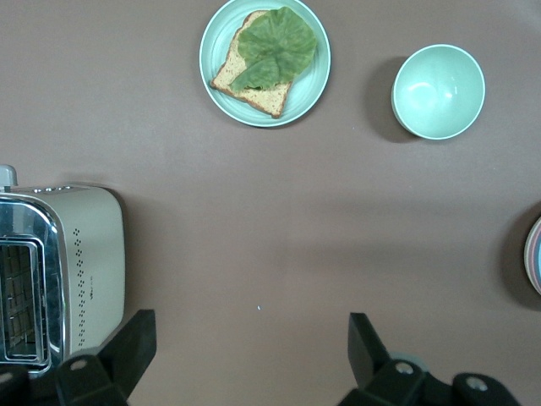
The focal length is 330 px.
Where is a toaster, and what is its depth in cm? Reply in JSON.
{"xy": [62, 283], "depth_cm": 37.9}
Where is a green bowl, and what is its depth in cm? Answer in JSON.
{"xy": [438, 88], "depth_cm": 50.7}
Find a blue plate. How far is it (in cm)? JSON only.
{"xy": [307, 89], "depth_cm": 51.0}
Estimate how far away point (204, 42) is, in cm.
49.0
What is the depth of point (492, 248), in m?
0.553
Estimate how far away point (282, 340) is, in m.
0.569
